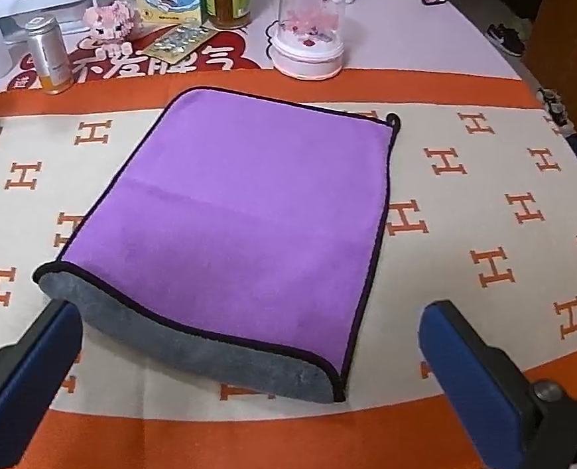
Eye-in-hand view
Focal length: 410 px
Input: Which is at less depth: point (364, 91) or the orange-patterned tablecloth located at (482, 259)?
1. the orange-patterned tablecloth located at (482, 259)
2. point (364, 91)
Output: 1
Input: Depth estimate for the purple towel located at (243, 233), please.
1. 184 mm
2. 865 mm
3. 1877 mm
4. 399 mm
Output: 4
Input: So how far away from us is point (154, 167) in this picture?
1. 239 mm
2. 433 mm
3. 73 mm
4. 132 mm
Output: 2
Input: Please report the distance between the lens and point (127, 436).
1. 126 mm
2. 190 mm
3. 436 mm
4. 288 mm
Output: 4
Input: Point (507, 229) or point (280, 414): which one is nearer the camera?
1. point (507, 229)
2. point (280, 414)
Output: 2
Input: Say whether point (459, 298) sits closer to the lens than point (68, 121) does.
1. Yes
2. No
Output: 1
